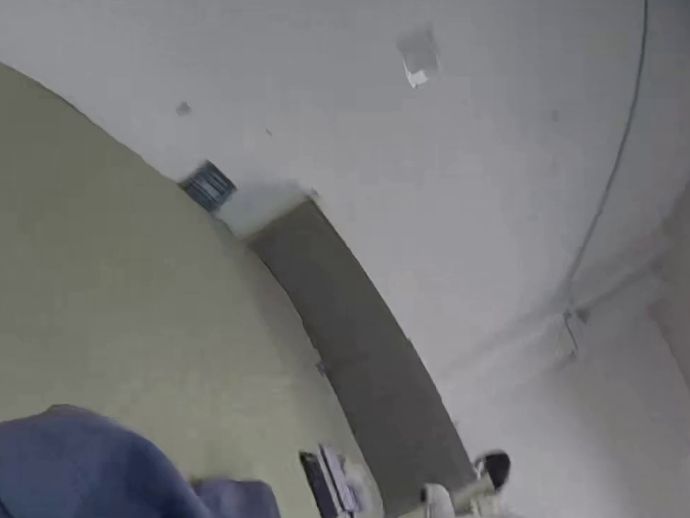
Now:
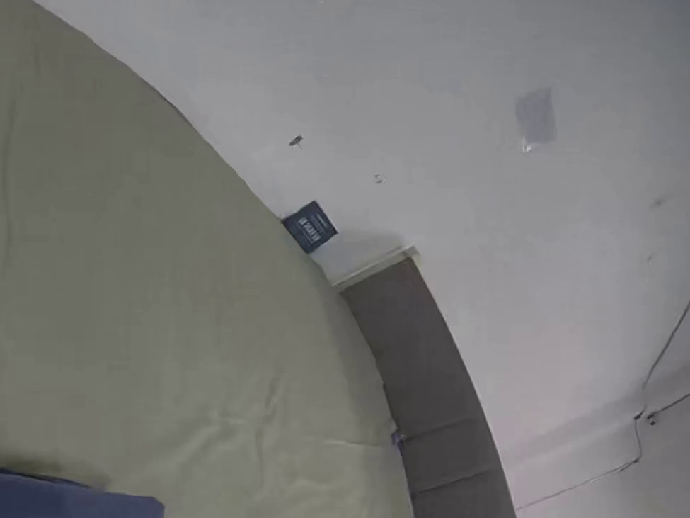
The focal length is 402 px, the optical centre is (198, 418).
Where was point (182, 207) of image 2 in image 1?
[79, 195]
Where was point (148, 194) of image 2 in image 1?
[46, 190]
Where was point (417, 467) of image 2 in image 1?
[349, 392]
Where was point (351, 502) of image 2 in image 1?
[287, 430]
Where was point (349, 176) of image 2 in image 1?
[239, 133]
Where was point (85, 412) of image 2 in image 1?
[24, 385]
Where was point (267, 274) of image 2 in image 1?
[170, 240]
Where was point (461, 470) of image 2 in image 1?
[391, 388]
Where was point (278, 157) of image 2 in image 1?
[168, 126]
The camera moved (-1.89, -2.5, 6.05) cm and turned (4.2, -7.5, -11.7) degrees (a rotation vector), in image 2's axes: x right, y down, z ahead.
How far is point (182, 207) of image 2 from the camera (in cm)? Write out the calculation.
Same point in image 1: (79, 195)
Lens distortion: too large to triangulate
Depth by eye ≈ 55.1 cm
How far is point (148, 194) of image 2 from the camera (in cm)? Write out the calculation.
Same point in image 1: (46, 190)
Lens distortion: too large to triangulate
Depth by eye ≈ 48.1 cm
